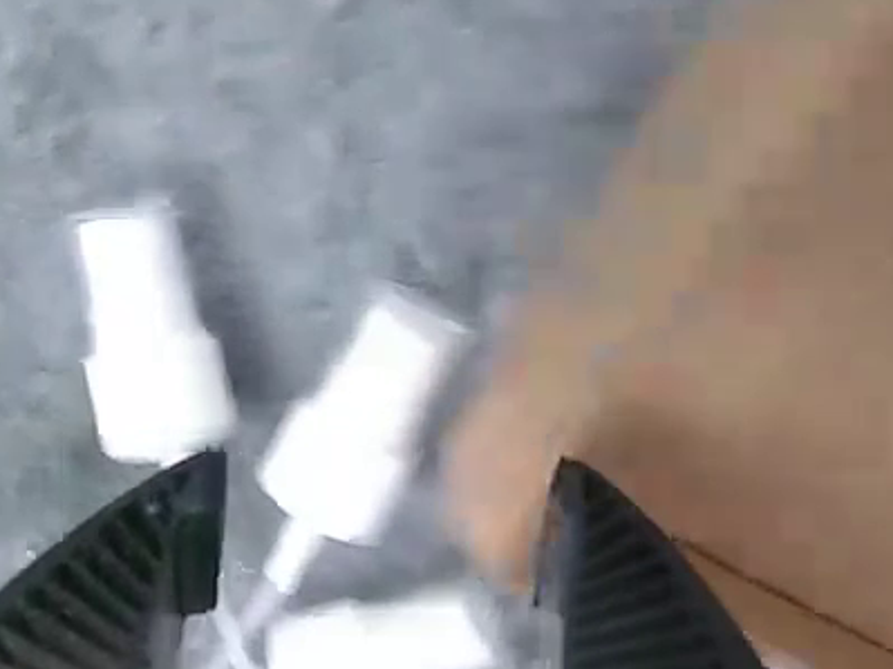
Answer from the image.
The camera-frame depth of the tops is 7 in.
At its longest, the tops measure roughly 2 in.
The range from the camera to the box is 7 in.
